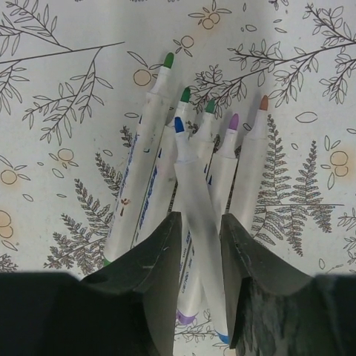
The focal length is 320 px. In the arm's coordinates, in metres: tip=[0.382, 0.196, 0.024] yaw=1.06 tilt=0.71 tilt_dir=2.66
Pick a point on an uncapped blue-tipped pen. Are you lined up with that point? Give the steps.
Uncapped blue-tipped pen: pixel (190, 174)
Spot straight below the gripper: (201, 221)
Gap right in the image ≈ -0.005 m
Gap up in the image ≈ 0.023 m
Image right, in the arm's axes = (cos(yaw), sin(yaw)) = (cos(1.06), sin(1.06)) = (0.489, 0.872)
Image up, in the arm's axes = (-sin(yaw), cos(yaw)) = (-0.872, 0.489)
Move = gap right × image right + gap up × image up = -0.005 × (0.489, 0.872) + 0.023 × (-0.872, 0.489) = (-0.023, 0.007) m
Target = tip + move = (0.382, 0.196) + (-0.023, 0.007) = (0.359, 0.203) m
Distance to move = √((-0.023)² + 0.007²) = 0.024 m
Lined up (within 0.02 m)? 0.024 ≥ 0.02, so no
